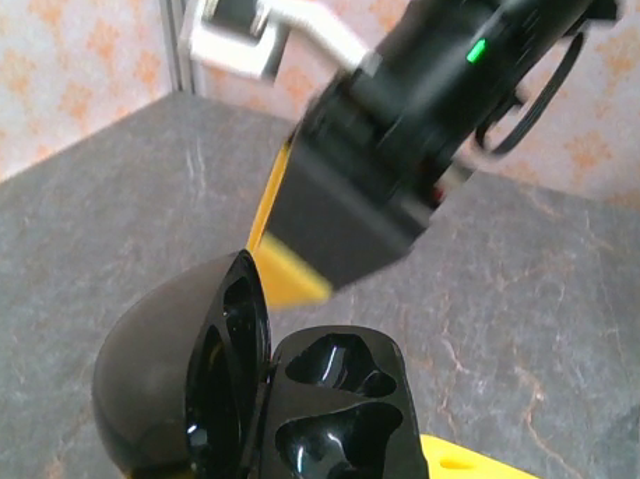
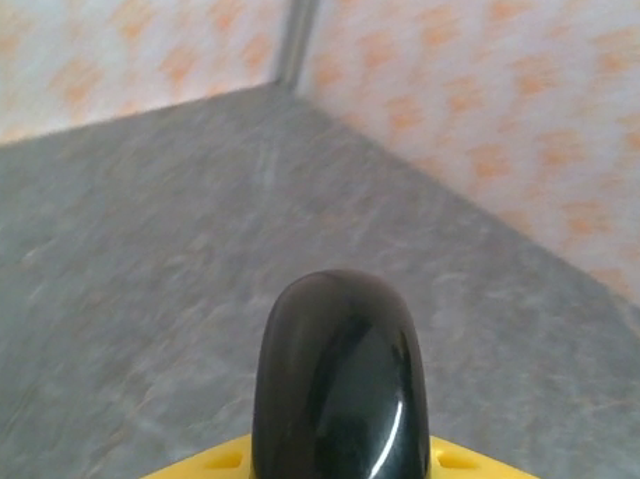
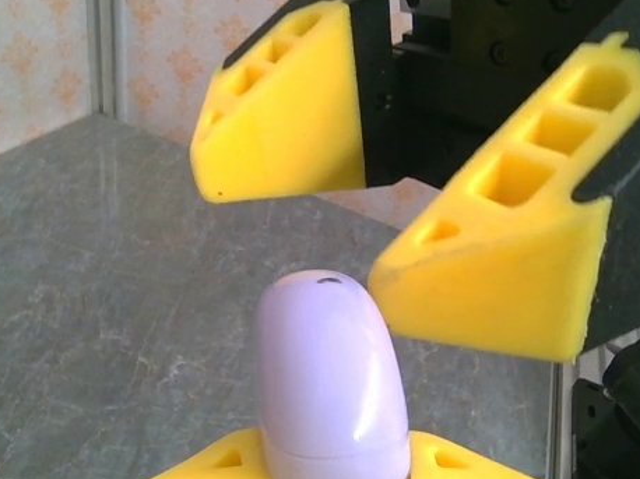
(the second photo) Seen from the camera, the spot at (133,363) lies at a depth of 38.5 centimetres.
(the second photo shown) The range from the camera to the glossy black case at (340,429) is 5.7 centimetres.
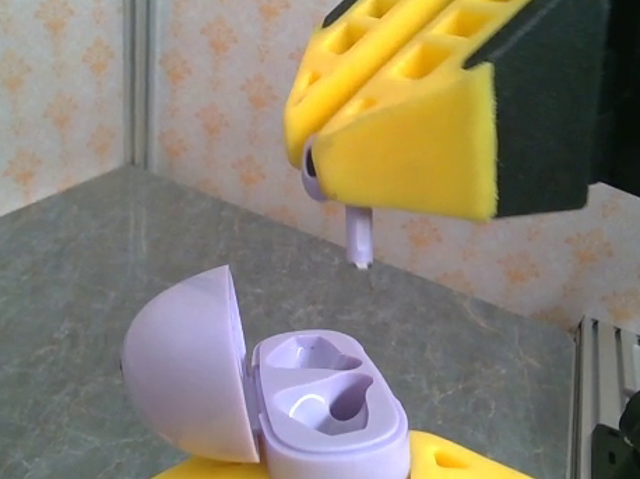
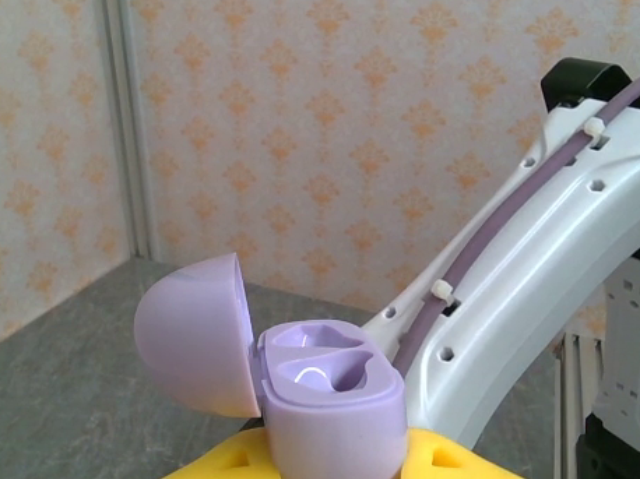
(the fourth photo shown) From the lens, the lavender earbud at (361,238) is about 12.7 centimetres away.
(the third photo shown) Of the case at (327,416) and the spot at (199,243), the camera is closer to the case at (327,416).
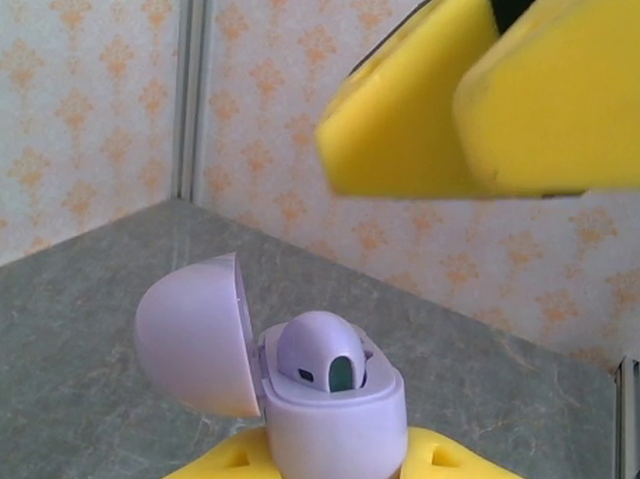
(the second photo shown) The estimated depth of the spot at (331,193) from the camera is 63.1 centimetres.
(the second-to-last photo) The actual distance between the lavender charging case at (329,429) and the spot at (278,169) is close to 80.0 centimetres.
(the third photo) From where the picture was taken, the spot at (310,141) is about 15.9 centimetres away.
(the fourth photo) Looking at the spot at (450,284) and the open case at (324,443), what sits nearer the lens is the open case at (324,443).
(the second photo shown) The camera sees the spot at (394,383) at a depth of 6.0 centimetres.
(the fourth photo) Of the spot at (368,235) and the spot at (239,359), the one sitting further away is the spot at (368,235).
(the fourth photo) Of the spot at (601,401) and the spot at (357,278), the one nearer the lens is the spot at (601,401).
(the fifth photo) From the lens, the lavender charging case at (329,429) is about 7.0 centimetres away.
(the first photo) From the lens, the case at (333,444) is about 6.8 centimetres away.
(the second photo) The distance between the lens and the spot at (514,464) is 40.2 centimetres.
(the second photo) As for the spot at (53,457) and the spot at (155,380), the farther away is the spot at (155,380).
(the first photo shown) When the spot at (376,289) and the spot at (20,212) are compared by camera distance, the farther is the spot at (20,212).
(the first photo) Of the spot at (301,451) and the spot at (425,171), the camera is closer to the spot at (301,451).
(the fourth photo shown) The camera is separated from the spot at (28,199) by 75.7 centimetres.
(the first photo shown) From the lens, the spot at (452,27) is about 21.6 centimetres away.
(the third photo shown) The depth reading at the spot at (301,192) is 16.4 centimetres.
